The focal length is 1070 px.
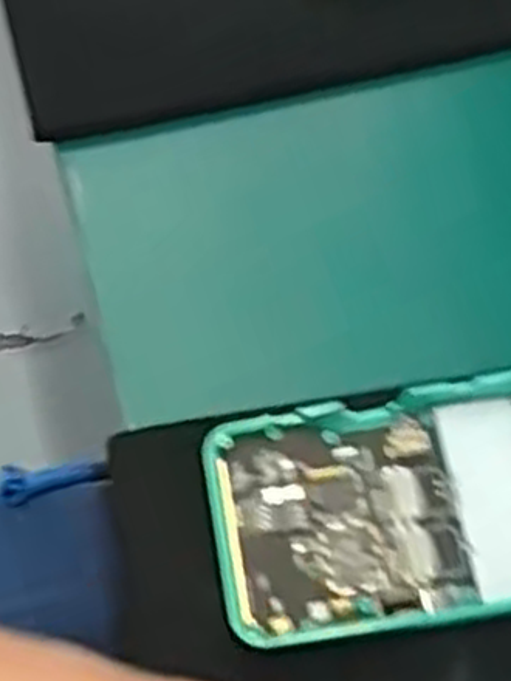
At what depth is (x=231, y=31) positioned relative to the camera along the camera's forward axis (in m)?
0.453

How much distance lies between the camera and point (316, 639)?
341 millimetres

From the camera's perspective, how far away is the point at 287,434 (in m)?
0.369

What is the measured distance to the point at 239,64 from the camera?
0.449m

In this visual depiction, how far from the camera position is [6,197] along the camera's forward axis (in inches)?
67.99

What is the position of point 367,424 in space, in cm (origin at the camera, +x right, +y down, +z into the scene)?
(3.9, 2.9, 37.5)

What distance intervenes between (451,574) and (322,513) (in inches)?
1.82

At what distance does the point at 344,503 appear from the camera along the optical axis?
0.364 meters

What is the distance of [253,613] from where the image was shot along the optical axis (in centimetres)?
34.7

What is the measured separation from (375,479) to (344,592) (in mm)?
39

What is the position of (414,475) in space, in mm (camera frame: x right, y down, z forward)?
(54, 46, 368)

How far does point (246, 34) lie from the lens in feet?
1.485

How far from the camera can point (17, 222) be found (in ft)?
5.741

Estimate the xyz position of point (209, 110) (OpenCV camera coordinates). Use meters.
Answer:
(-0.019, -0.097, 0.443)
